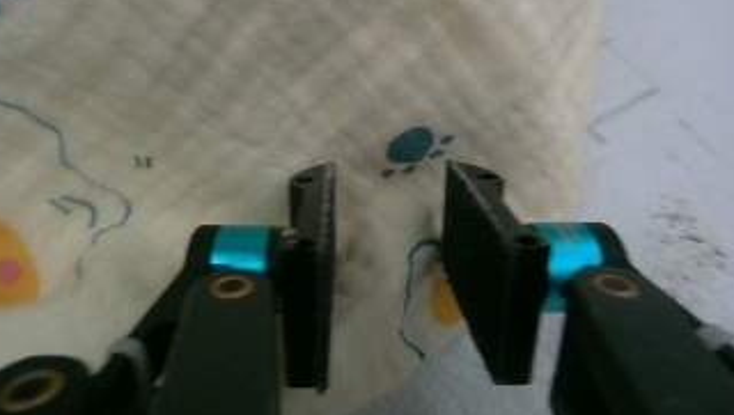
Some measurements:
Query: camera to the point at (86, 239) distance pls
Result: 3.9in
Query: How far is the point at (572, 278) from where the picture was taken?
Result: 2.8in
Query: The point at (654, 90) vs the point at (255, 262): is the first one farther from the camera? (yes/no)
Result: Yes
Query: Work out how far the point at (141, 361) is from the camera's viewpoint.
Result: 2.4in
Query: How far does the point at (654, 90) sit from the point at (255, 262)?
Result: 4.7in
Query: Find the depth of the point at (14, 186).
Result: 3.7in
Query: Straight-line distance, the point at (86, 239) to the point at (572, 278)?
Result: 3.6in
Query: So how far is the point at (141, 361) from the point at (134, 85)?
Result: 2.2in
